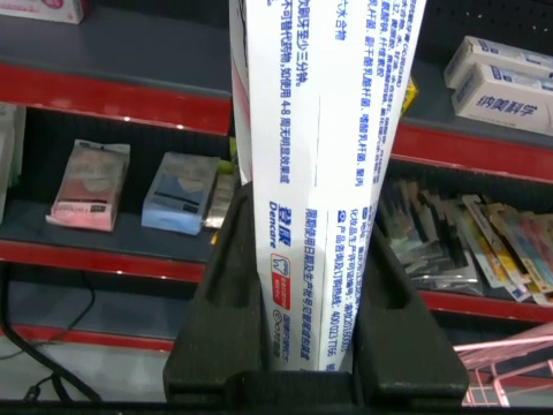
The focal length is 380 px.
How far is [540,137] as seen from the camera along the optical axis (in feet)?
1.571

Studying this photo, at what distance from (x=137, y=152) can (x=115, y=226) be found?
7.65 inches

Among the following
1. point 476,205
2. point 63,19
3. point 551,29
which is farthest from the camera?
point 476,205

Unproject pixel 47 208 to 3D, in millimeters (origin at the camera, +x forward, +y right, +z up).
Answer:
(762, -466, -2)

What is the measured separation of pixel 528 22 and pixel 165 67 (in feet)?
2.027

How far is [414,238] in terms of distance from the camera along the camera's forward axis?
80.8 centimetres

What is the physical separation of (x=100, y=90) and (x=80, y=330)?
0.822m

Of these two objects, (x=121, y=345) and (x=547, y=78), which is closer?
(x=547, y=78)

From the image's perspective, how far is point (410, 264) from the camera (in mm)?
794

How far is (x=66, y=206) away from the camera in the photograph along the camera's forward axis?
2.415 feet

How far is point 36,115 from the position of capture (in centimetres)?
83.5

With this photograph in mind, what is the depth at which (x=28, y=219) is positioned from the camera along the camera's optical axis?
0.741m

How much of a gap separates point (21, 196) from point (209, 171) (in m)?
0.386

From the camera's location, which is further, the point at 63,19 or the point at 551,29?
the point at 551,29

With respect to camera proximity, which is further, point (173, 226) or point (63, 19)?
point (173, 226)

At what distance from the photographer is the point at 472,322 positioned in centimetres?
120.9

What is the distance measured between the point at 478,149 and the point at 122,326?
0.945 m

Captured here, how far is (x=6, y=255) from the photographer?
72.1cm

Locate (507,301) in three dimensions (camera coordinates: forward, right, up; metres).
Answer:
(0.809, 0.475, -0.194)

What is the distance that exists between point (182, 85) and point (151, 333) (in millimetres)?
805

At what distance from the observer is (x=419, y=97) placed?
483mm

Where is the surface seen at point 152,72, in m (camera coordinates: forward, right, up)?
(0.419, -0.138, 0.149)

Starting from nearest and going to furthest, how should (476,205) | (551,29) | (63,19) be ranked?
1. (63,19)
2. (551,29)
3. (476,205)
